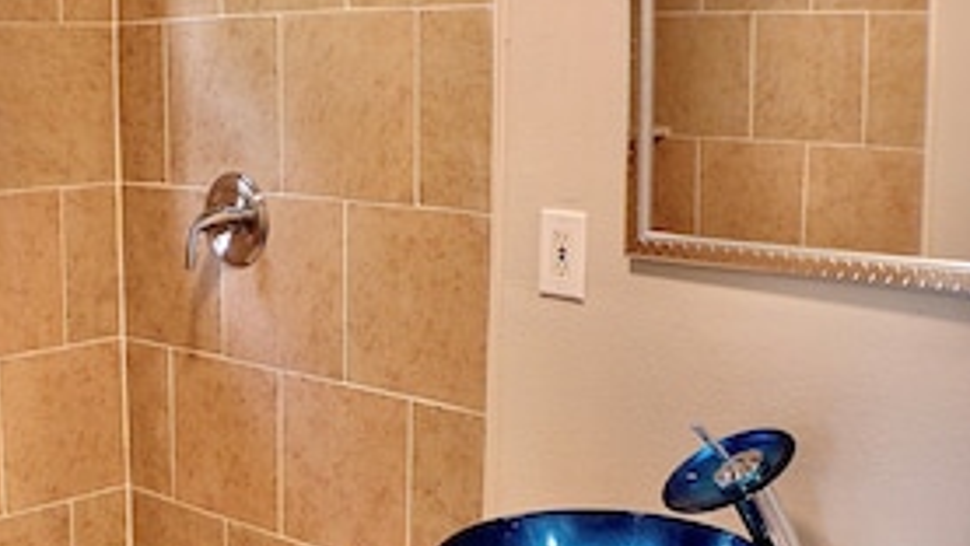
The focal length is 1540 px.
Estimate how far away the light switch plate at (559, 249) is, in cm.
232.1
